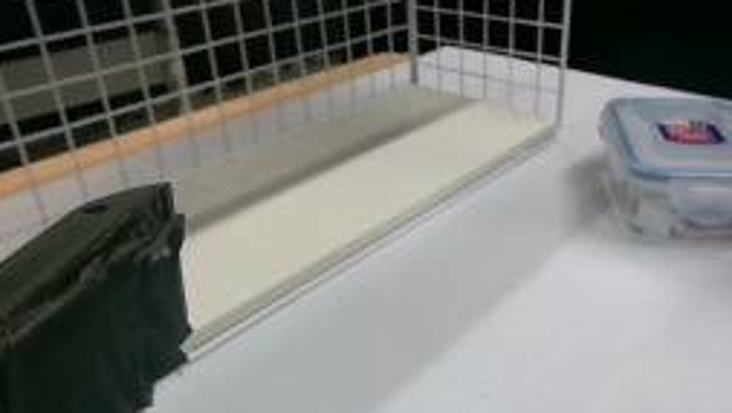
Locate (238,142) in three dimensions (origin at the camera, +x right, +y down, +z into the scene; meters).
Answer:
(-0.098, -0.050, 0.499)

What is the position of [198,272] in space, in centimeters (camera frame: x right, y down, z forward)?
(-8.6, 3.4, 33.4)

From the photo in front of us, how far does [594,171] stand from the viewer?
43.9 centimetres

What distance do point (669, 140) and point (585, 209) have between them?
0.067m

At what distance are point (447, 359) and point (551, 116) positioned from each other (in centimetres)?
30.5

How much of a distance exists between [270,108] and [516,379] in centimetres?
36.9

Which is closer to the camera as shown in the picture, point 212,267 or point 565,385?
point 565,385

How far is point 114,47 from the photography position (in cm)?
49.7

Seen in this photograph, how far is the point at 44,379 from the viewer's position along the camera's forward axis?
0.066m

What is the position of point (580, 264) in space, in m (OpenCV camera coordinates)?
(0.120, 0.032, 0.343)

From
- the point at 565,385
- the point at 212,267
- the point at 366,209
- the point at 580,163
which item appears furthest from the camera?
the point at 580,163

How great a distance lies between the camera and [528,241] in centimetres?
36.6

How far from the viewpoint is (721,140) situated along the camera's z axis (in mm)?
352

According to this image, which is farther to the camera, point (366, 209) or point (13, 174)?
point (13, 174)

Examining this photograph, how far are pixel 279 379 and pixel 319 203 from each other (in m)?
0.136

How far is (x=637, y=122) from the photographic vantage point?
383 millimetres

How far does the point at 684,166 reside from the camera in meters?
0.328

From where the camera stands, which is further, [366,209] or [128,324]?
[366,209]

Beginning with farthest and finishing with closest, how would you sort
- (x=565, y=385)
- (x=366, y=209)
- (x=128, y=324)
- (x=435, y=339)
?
1. (x=366, y=209)
2. (x=435, y=339)
3. (x=565, y=385)
4. (x=128, y=324)

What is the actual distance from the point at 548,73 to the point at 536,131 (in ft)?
0.582

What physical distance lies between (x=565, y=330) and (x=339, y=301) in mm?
114

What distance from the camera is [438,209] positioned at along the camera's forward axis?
0.402 meters

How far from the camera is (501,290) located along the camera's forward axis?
1.072ft
